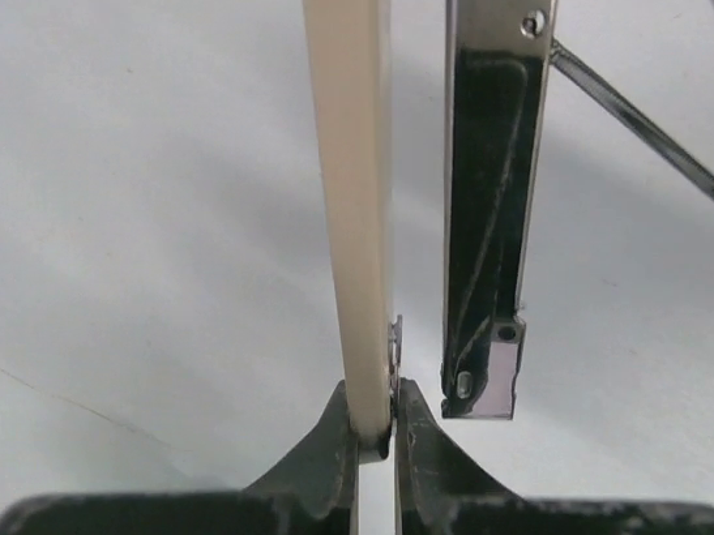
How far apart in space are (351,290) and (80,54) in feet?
0.77

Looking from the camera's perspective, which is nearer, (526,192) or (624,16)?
(526,192)

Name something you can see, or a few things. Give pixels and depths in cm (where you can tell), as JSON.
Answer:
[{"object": "thin rod", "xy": [644, 128]}, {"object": "metal magazine", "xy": [492, 193], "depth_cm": 9.4}]

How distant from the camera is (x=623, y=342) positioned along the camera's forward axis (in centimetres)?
19.5

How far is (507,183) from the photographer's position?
0.304 feet

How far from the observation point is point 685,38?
8.01 inches

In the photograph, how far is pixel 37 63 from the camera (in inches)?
9.92

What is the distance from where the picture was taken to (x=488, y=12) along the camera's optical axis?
80 millimetres

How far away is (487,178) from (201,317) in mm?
165

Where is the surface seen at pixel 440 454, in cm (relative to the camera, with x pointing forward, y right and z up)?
(3.3, 0.6, -1.3)

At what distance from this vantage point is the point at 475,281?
0.337 feet

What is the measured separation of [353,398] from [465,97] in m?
0.06

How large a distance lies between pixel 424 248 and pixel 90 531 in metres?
0.19

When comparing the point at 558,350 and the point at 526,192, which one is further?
the point at 558,350

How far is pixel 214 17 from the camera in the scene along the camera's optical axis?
0.784 feet

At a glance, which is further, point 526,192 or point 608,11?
point 608,11

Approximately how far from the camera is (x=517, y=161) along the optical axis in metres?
0.09

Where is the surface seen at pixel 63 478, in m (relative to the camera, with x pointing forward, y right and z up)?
(0.034, -0.019, -0.014)
